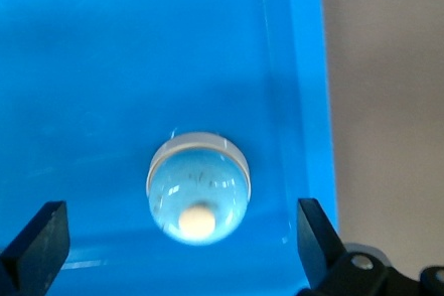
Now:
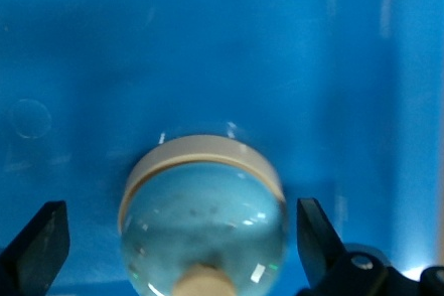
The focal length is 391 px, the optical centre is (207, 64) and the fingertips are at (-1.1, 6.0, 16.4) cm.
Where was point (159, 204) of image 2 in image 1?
[171, 173]
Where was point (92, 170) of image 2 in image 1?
[128, 156]
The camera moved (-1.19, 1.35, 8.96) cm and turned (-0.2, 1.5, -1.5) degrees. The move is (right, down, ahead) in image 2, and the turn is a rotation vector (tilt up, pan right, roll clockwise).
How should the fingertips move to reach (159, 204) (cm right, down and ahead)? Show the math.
Match in image 1: (171, 173)
Lens distortion: small
Corrected for the turn = (171, 173) rotated by (0.2, -1.5, 1.5) degrees = (158, 171)
Parallax in y = 171 - 204 = -33 px
Pixels from centre = 171 - 64 = 107 px
Depth = (focal length * move down - pixels from centre * move ahead) / parallax = (391 * 1.35 - 107 * 8.96) / (-33) = (527.85 - 958.72) / (-33) = -430.87 / (-33) = 13.1 cm
Right of the camera = (x - centre x) * depth / focal length = (159 - 207) * 13.1 / 391 = -1.6 cm
Down from the camera = (y - centre y) * depth / focal length = (204 - 64) * 13.1 / 391 = 4.7 cm
Offset = (right, down, depth) - fingertips = (-1.6, 4.7, 13.1) - (-1.1, 6.0, 16.4) = (-0.5, -1.3, -3.3) cm
Between the fingers? maybe
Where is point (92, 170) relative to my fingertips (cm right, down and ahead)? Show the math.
Match in image 1: (128, 156)
Lens distortion: small
Corrected for the turn = (128, 156) rotated by (0.2, -1.5, 1.5) degrees = (115, 153)
Parallax in x = 115 - 92 = 23 px
Pixels from centre = 115 - 207 = -92 px
Depth = (focal length * move right - pixels from centre * move ahead) / parallax = (391 * (-1.19) - (-92) * 8.96) / 23 = (-465.29 - (-824.32)) / 23 = 359.03 / 23 = 15.6 cm
Right of the camera = (x - centre x) * depth / focal length = (92 - 207) * 15.6 / 391 = -4.6 cm
Down from the camera = (y - centre y) * depth / focal length = (170 - 64) * 15.6 / 391 = 4.2 cm
Offset = (right, down, depth) - fingertips = (-4.6, 4.2, 15.6) - (-1.1, 6.0, 16.4) = (-3.5, -1.8, -0.8) cm
Between the fingers? no
